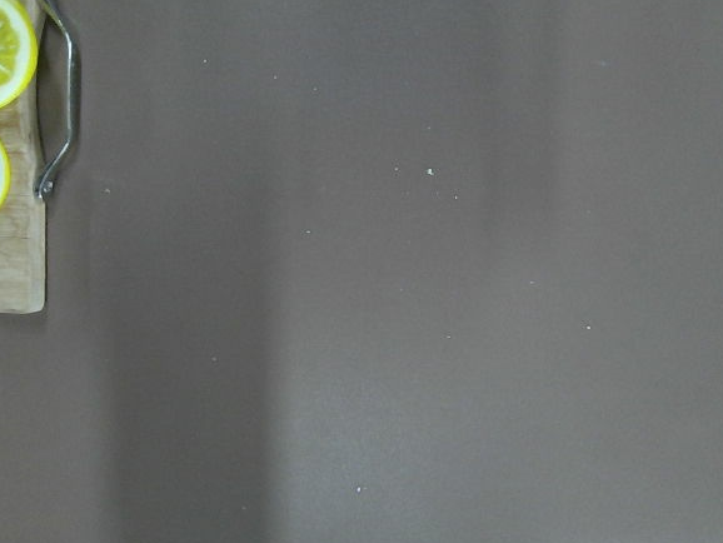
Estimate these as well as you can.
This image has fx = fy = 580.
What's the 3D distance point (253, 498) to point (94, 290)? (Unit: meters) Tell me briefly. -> A straight line from point (253, 498) to point (94, 290) would be 0.146 m long.
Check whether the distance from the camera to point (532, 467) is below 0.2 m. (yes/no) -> No
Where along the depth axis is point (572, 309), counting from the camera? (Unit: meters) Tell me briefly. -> In this image, the depth of point (572, 309) is roughly 0.319 m.
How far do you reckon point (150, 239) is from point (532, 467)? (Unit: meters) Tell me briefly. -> In the real scene, point (150, 239) and point (532, 467) are separated by 0.247 m, point to point.
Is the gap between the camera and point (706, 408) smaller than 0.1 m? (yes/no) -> No
